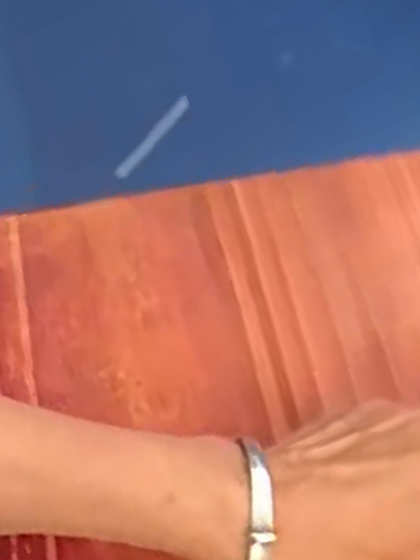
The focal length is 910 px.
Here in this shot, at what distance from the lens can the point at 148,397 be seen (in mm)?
431

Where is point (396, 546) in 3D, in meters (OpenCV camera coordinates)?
(0.066, 0.095, 0.343)

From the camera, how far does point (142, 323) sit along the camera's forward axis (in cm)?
44.4

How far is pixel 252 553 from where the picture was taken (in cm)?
33.0

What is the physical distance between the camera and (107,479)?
1.033 feet

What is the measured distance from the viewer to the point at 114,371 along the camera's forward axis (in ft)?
1.422

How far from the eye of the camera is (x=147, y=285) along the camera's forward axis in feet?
1.484

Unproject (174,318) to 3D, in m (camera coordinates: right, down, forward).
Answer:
(-0.018, 0.018, 0.447)

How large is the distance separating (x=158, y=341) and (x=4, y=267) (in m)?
0.084

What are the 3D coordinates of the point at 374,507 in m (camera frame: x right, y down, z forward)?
(0.058, 0.081, 0.341)

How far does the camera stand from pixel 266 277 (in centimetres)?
46.0

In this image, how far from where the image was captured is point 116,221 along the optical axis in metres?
0.464

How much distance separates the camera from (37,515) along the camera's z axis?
31.7 centimetres
